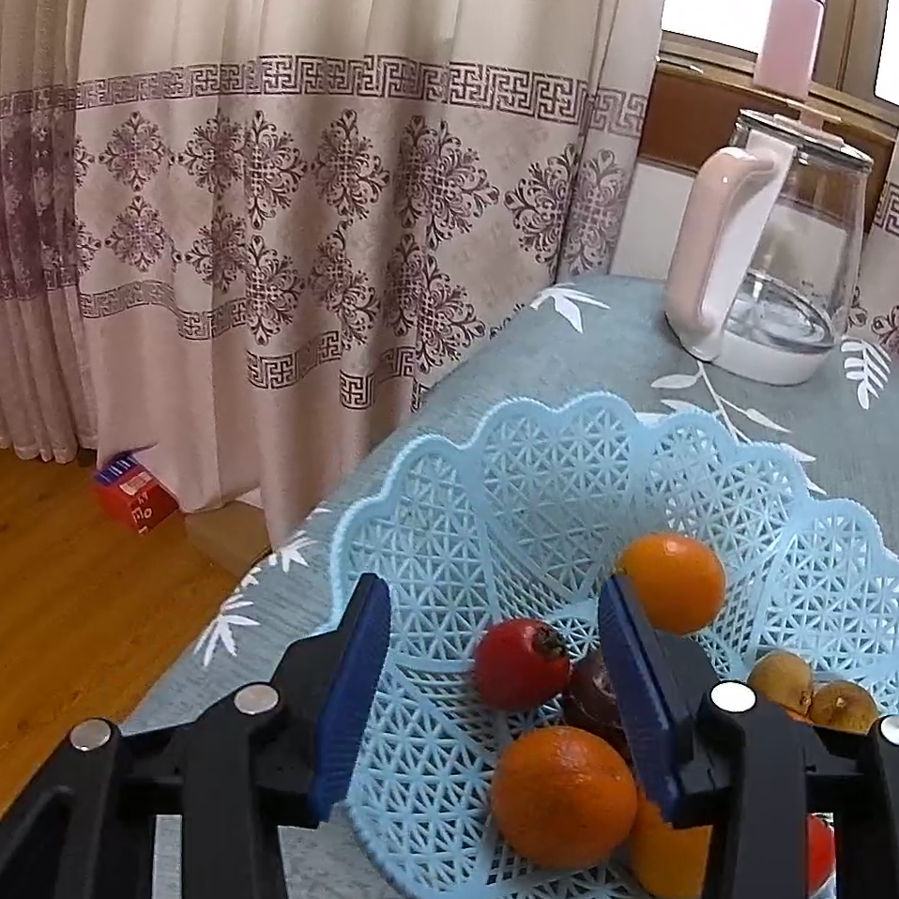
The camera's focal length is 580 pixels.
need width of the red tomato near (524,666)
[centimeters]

Maybe 2.9 cm.

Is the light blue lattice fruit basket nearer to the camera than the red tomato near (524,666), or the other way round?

The red tomato, I think.

